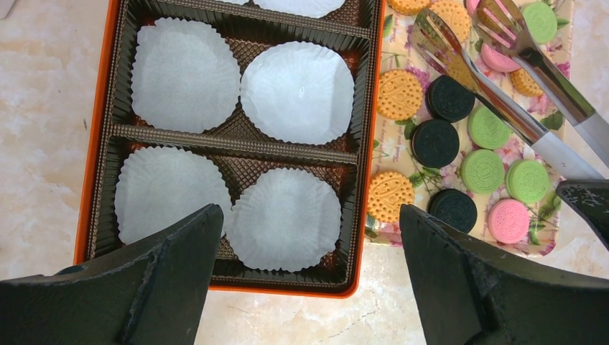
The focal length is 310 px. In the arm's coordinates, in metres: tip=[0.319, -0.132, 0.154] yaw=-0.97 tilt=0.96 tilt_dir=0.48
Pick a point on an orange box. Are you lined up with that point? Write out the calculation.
Orange box: pixel (93, 144)
Where the gripper would land if it went straight down: (285, 206)
Gap right in the picture ≈ -0.138 m
Gap up in the picture ≈ 0.045 m
Picture right, in the arm's axes = (cos(yaw), sin(yaw)) = (cos(-0.97), sin(-0.97)) = (0.565, -0.825)
Picture up, in the arm's axes = (-sin(yaw), cos(yaw)) = (0.825, 0.565)
Move = gap right × picture right + gap up × picture up = -0.138 × (0.565, -0.825) + 0.045 × (0.825, 0.565) = (-0.041, 0.139) m
Goal = tip + move = (0.319, -0.132) + (-0.041, 0.139) = (0.278, 0.007) m
Length of the move = √((-0.041)² + 0.139²) = 0.145 m
Lined up (within 0.02 m)? 0.145 ≥ 0.02, so no
